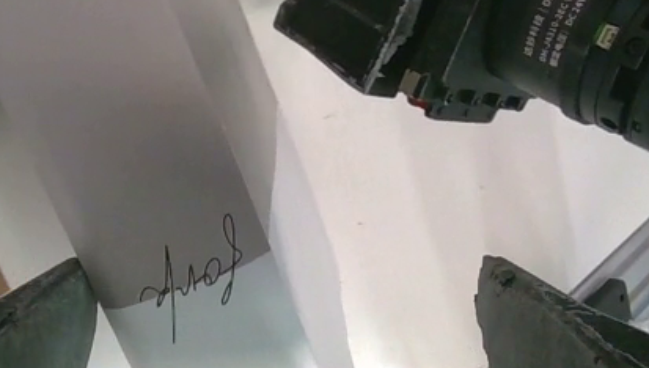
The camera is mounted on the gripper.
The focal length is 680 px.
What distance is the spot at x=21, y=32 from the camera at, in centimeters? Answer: 11.9 cm
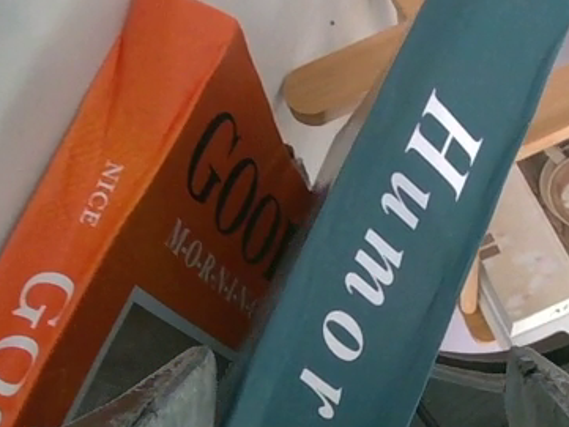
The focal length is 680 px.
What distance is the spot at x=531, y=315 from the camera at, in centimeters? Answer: 46.9 cm
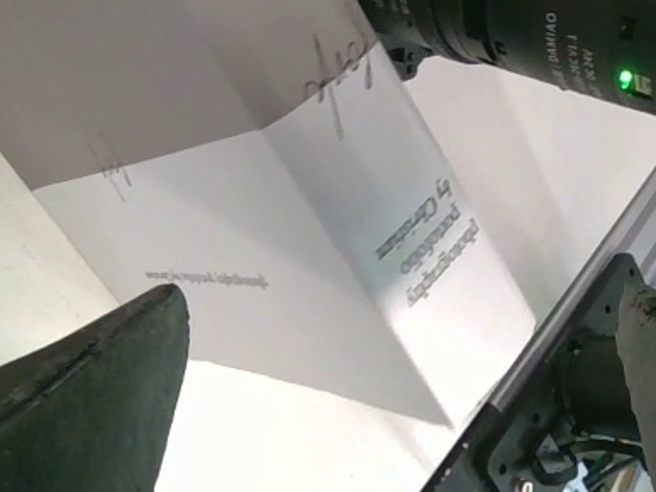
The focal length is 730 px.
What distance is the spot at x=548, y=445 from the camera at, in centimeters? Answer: 44.4 cm
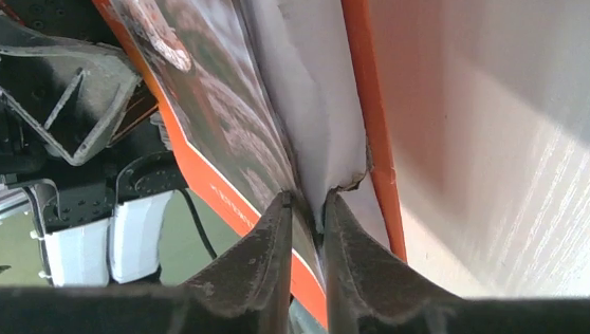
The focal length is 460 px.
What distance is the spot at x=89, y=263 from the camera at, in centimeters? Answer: 45.5 cm
